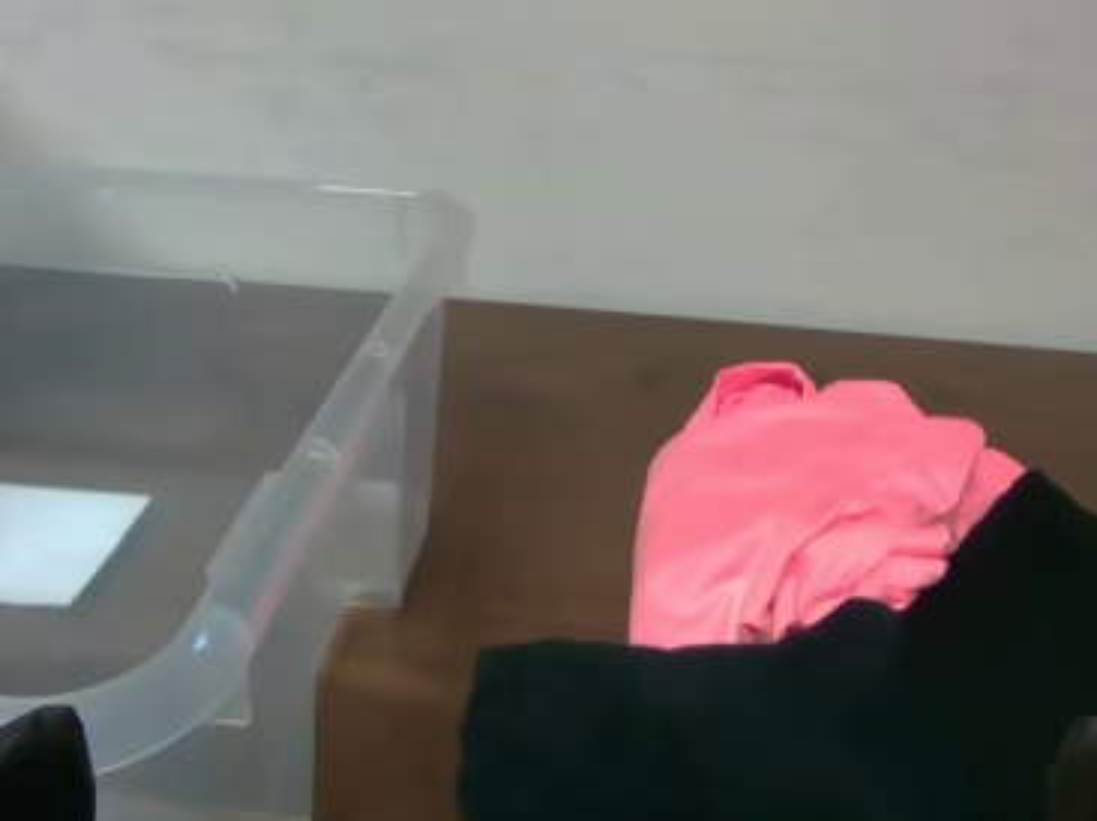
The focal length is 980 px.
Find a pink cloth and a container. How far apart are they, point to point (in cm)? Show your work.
Pink cloth: at (819, 498), depth ≈ 34.8 cm
Container: at (151, 337), depth ≈ 39.7 cm
Gap across the image ≈ 26.8 cm
Depth gap = 39.7 - 34.8 = 4.9 cm
Straight-line distance = √(gap across the image² + depth gap²) = √(26.8² + 4.9²) = 27.2 cm
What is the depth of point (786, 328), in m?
0.61
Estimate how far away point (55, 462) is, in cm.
42.3
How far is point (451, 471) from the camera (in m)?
0.45
